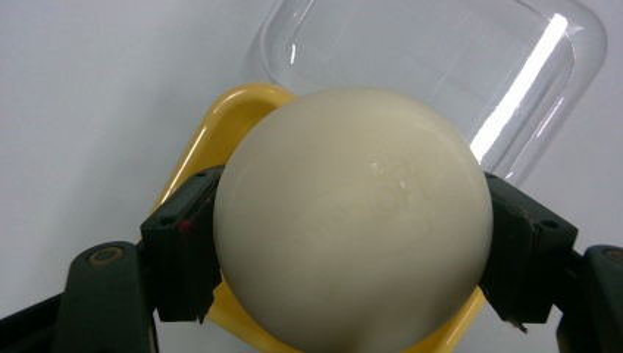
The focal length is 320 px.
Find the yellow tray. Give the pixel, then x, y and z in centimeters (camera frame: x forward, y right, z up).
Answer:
(213, 138), at (12.3, -3.8, 1.5)

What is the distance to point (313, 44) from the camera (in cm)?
15.2

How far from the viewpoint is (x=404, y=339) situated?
2.85 inches

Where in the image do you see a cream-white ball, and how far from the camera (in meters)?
[353, 221], 0.066 meters

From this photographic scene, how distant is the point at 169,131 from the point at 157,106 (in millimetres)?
14

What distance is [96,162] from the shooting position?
6.38 inches

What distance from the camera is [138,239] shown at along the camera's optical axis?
0.534 ft

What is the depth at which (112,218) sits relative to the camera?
0.536 ft

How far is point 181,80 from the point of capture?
15.7 centimetres

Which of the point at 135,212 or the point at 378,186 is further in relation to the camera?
the point at 135,212

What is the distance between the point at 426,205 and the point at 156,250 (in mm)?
59

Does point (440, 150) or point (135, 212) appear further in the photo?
point (135, 212)

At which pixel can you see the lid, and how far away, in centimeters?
(441, 66), 15.0 centimeters

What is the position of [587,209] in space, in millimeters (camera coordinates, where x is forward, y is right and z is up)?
(149, 130, -15)

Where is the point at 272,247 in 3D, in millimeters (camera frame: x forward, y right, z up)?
(70, -9, -16)

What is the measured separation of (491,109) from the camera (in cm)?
14.9

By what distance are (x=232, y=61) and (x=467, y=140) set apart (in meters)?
0.119

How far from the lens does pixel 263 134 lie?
0.075m

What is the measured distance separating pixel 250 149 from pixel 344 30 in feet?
0.339
